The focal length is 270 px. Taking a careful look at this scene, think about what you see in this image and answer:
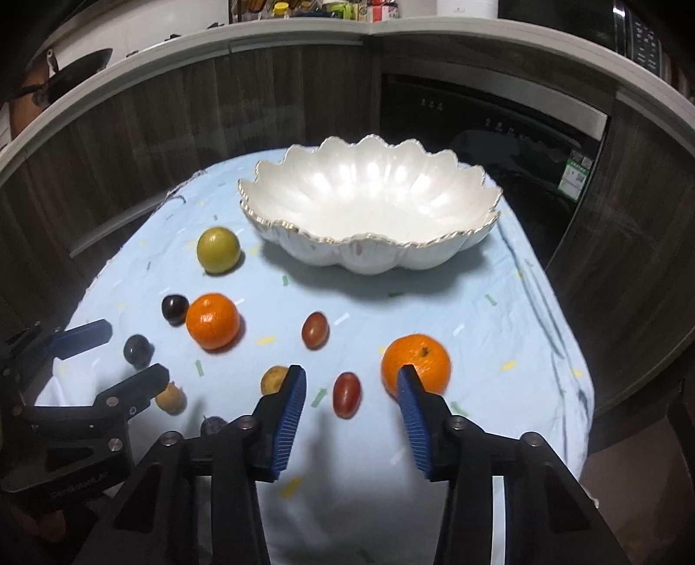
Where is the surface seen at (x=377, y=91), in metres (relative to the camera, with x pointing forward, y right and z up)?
(0.605, 0.078, 0.607)

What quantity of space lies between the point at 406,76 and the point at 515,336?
66.9 cm

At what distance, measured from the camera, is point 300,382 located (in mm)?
104

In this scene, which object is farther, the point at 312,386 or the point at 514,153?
the point at 514,153

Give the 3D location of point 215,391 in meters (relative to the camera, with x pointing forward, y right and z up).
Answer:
(0.171, -0.099, -0.068)

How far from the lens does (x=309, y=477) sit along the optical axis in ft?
0.439

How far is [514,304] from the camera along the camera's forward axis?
22.3cm

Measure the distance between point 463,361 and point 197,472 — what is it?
186 millimetres

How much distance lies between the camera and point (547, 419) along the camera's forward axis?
141mm

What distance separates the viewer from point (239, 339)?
203 millimetres

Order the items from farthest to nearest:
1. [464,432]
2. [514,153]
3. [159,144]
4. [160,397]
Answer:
[159,144] → [514,153] → [160,397] → [464,432]

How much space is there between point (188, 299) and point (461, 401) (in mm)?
258

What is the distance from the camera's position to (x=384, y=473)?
5.32 inches

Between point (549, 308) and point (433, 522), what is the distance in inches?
8.67

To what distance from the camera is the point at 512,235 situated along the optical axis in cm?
29.8

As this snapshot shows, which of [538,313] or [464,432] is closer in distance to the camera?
[464,432]

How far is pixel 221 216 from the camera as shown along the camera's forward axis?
0.333m
